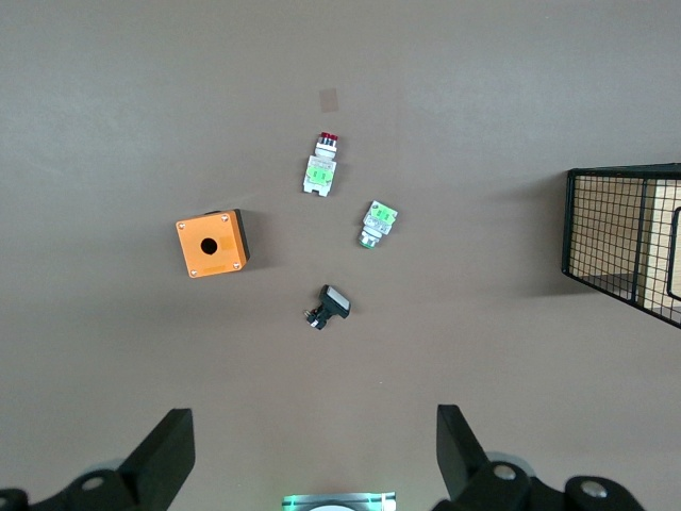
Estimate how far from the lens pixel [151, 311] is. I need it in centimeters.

62.2cm

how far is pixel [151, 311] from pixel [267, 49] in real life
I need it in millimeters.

412mm

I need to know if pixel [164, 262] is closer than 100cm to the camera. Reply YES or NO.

YES

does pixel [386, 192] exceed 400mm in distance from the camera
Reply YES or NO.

YES

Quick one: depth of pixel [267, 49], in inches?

21.4in

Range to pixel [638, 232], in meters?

0.469m

